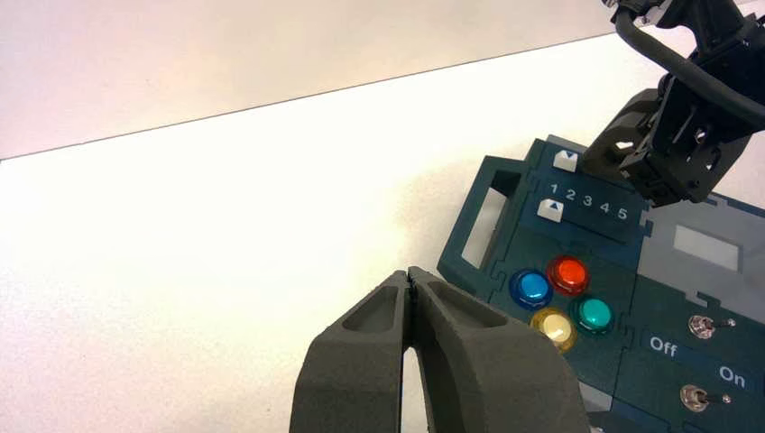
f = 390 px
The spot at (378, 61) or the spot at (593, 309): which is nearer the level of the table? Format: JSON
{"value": "spot at (378, 61)"}
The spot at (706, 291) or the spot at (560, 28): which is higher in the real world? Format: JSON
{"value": "spot at (706, 291)"}
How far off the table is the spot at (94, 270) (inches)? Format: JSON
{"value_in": 0.0}
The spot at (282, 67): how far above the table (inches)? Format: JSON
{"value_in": 2.0}
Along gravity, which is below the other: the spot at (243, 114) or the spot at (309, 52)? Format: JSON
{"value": "spot at (243, 114)"}
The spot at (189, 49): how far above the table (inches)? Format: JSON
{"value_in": 3.8}
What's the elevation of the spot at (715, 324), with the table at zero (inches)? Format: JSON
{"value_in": 3.5}
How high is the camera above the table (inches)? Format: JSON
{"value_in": 15.1}
